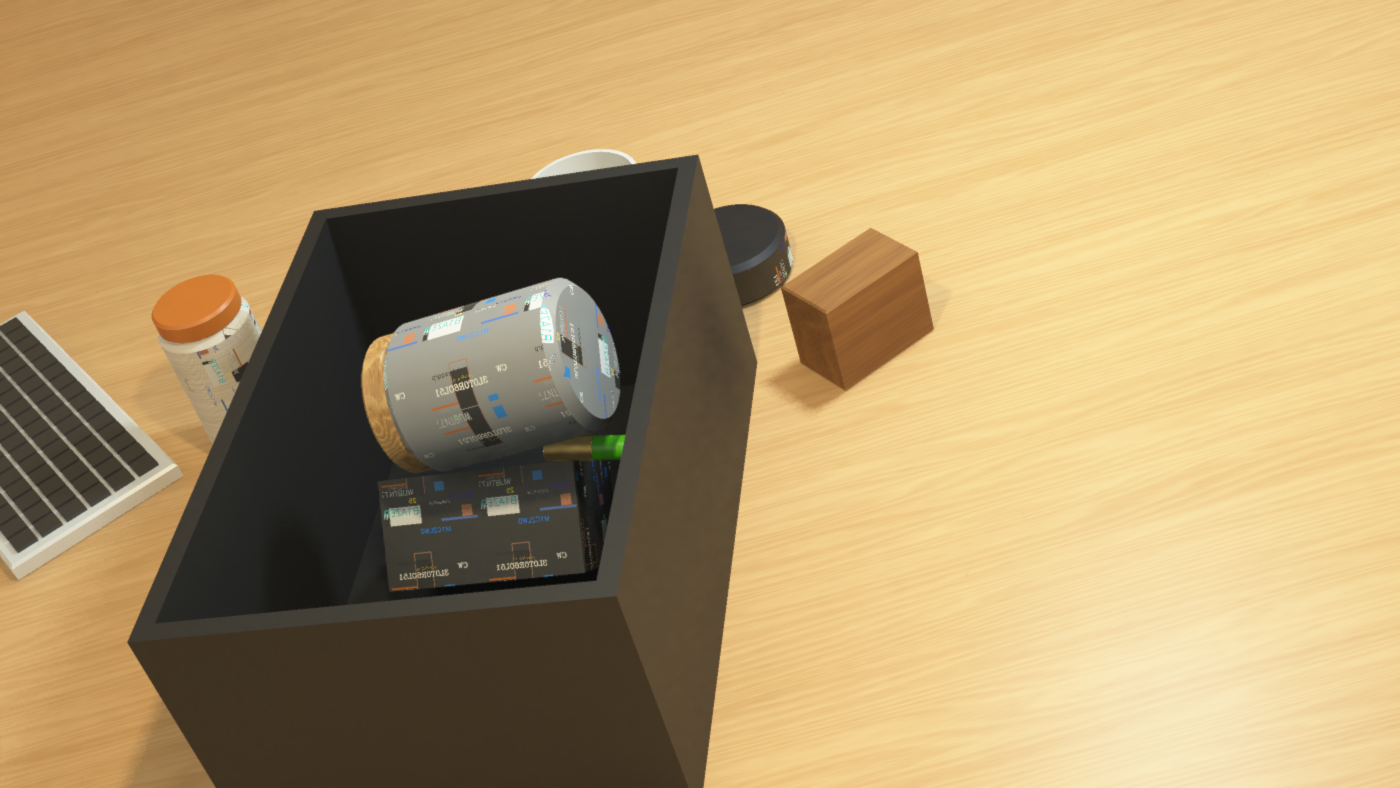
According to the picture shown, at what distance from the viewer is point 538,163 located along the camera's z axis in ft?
5.265

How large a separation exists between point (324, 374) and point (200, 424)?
8.96 inches

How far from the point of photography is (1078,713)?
1.042m

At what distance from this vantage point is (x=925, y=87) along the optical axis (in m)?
1.553

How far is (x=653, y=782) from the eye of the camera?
103.5 centimetres

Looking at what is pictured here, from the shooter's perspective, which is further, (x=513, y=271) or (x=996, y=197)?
(x=996, y=197)

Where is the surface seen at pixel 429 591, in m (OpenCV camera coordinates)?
(-0.169, 0.123, 1.234)

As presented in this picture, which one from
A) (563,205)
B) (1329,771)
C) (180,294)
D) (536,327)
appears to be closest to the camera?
(1329,771)

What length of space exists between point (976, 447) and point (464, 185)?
56.7 centimetres

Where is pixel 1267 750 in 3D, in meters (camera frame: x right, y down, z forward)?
(0.286, 0.180, 0.996)

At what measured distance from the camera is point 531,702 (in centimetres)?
100.3

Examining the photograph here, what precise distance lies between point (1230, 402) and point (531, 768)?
47.9 cm

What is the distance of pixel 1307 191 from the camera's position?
1.336 metres

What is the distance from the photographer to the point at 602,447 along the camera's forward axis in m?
1.129

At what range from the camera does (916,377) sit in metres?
1.285

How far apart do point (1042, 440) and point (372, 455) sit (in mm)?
438

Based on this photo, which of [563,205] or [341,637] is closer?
[341,637]
